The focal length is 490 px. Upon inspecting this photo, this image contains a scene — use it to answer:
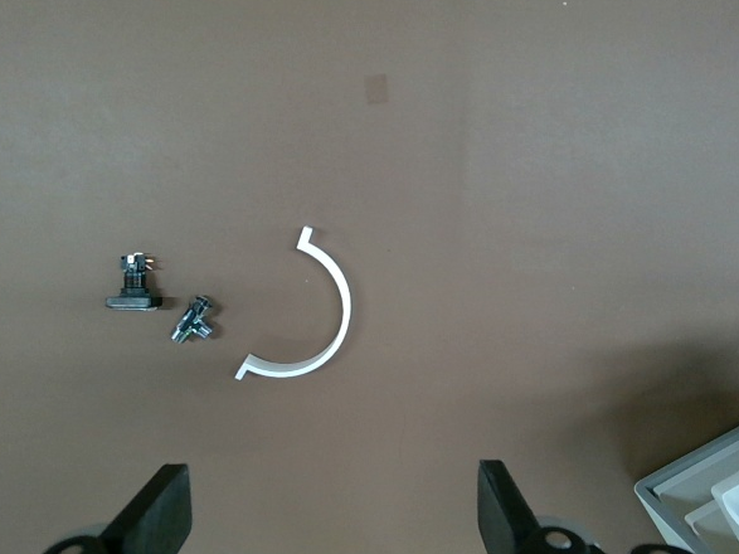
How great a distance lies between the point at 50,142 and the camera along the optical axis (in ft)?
1.76

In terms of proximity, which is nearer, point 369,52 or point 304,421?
point 369,52

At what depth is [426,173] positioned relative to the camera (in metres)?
0.54

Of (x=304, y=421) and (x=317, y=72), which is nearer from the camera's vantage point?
(x=317, y=72)

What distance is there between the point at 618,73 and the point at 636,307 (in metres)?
0.26

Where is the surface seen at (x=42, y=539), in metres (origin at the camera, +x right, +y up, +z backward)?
(-0.421, -0.338, -0.612)

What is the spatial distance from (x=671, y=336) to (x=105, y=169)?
0.68 m

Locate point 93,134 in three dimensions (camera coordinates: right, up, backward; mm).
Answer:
(-304, 157, -536)

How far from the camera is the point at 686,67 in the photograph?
0.52 metres

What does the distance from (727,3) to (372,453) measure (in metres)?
0.63

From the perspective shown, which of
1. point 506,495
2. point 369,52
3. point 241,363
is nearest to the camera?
point 506,495

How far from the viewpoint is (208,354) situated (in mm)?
575

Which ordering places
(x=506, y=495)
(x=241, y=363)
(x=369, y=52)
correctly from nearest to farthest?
(x=506, y=495) → (x=369, y=52) → (x=241, y=363)

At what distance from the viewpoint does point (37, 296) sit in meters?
0.56

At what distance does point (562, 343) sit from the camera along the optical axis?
0.57 m

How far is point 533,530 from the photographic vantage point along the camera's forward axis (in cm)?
11.2

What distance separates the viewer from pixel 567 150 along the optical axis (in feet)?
1.76

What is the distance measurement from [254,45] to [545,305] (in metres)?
0.43

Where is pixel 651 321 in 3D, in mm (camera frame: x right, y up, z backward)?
(331, -53, -569)

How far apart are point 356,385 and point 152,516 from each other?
46.7 centimetres

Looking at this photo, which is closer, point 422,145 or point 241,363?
point 422,145

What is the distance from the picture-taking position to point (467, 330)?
1.874 feet

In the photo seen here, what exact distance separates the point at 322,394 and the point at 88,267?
1.016ft
